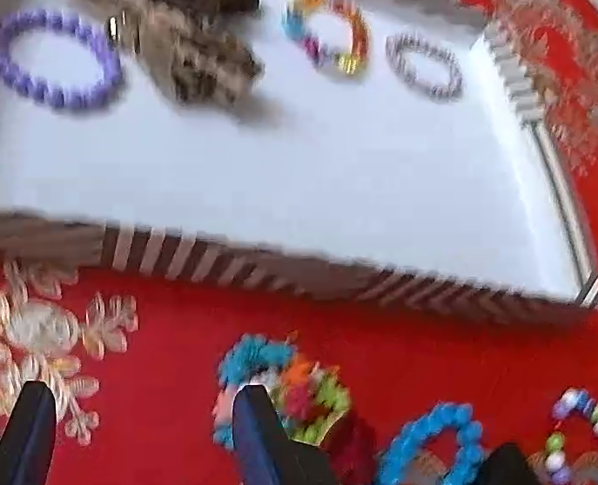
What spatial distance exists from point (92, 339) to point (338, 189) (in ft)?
0.450

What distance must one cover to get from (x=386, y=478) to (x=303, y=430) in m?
0.040

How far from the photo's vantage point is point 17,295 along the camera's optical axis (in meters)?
0.180

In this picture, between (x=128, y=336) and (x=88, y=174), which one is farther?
(x=88, y=174)

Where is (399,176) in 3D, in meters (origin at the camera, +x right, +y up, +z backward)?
(0.054, 0.035, -0.283)

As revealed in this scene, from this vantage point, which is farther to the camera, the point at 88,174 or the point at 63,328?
the point at 88,174

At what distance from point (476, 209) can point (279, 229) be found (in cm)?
12.8

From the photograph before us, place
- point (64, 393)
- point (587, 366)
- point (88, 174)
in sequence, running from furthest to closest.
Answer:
point (587, 366) → point (88, 174) → point (64, 393)

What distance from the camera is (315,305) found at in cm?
22.6

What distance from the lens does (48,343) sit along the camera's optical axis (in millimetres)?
176

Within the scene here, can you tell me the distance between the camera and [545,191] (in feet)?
1.013

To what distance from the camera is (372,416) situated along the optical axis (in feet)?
0.702

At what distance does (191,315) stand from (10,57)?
15.8 centimetres

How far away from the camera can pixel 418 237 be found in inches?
10.58

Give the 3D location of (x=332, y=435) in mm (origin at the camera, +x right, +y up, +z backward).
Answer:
(14, -64, -174)

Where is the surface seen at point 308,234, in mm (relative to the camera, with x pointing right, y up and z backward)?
(4, 4, -243)

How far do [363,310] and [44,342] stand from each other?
5.26 inches

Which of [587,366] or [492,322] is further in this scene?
[587,366]

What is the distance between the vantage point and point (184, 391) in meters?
0.189

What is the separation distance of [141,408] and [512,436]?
7.01 inches

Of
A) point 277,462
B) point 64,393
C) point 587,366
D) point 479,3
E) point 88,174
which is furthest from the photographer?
point 479,3

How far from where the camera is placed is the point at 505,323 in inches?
10.51

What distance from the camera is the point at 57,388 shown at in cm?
17.0
